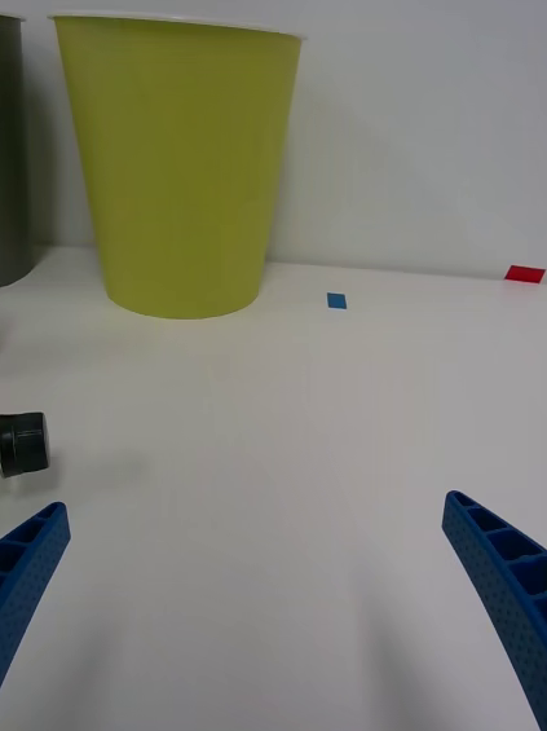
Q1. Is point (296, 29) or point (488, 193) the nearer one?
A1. point (296, 29)

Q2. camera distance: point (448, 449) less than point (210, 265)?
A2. yes

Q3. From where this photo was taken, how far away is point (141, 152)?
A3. 0.378 metres

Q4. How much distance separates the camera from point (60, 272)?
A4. 0.530 metres

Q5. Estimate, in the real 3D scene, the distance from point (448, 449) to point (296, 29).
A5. 0.424 metres

